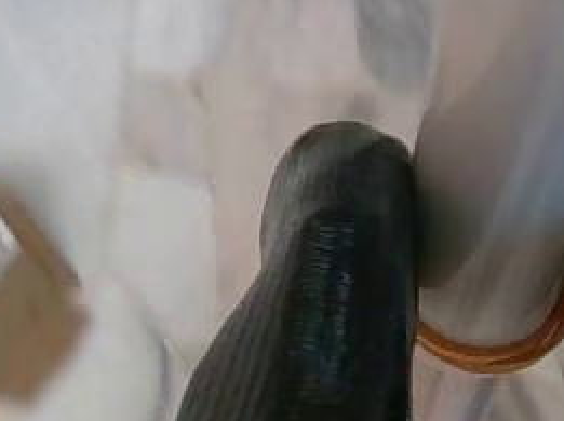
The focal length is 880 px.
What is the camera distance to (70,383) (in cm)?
79.0

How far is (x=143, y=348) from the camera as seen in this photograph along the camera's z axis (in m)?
0.83

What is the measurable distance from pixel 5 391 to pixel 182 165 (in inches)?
10.74

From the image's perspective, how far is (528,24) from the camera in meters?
0.06

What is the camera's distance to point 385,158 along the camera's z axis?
8.3 cm

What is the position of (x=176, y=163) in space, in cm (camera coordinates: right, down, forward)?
(-10.4, -4.9, 91.4)

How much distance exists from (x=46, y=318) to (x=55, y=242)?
0.07 metres

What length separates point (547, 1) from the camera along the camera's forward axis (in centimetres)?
6.0

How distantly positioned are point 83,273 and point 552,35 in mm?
798

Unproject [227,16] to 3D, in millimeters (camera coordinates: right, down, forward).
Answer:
(-61, -224, 1011)

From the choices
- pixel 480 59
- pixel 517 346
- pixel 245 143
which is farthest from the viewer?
pixel 245 143

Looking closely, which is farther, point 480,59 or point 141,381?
point 141,381

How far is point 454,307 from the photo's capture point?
0.327 ft

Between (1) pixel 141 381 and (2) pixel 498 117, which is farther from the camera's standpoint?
(1) pixel 141 381

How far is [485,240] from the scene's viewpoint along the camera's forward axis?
87mm

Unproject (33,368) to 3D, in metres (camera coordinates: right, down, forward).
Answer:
(-0.200, 0.128, 0.778)

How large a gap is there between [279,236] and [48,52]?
0.87 m

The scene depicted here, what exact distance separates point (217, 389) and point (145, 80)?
89.1 centimetres

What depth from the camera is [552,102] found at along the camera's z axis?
67 millimetres

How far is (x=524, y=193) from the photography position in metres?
0.08

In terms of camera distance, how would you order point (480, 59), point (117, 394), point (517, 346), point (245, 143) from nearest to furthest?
point (480, 59), point (517, 346), point (117, 394), point (245, 143)

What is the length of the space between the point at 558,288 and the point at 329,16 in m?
1.03

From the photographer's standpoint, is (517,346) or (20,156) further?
(20,156)
